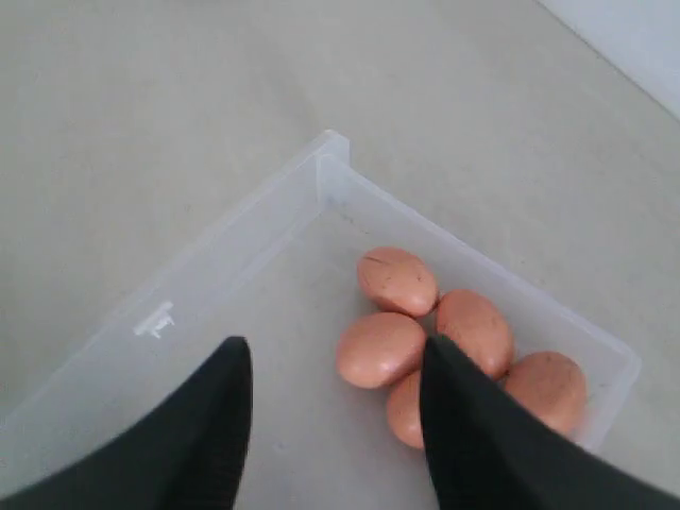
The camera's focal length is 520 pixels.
From the camera, how far is point (461, 424)? About 3.7 inches
Point (545, 189): less than 22 inches from camera? (yes/no) Yes
Next: point (304, 71) or point (398, 377), which is closer to the camera? Point (398, 377)
Does point (554, 224) or point (312, 352) sit farther from the camera? Point (554, 224)
